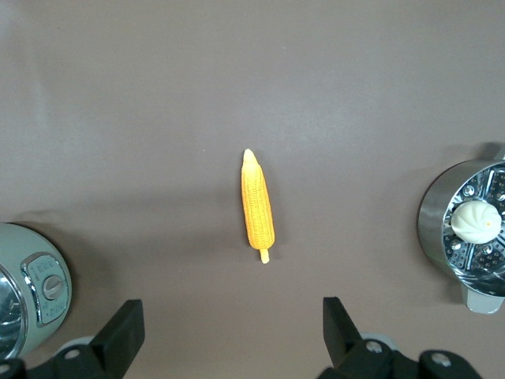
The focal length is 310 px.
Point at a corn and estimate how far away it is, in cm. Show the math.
Location: (255, 199)
Endpoints: (248, 149), (265, 263)
Size in pixels = sqrt((265 - 248)^2 + (263 - 149)^2) = 115 px
Actual size ≈ 21.5 cm
Depth = focal length * actual size / size in pixels = 310 * 21.5 / 115 = 58.0 cm
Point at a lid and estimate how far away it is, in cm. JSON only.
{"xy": [13, 327], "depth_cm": 47.7}
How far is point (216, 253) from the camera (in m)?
0.594
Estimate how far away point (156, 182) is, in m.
0.579
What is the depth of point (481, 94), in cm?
54.8
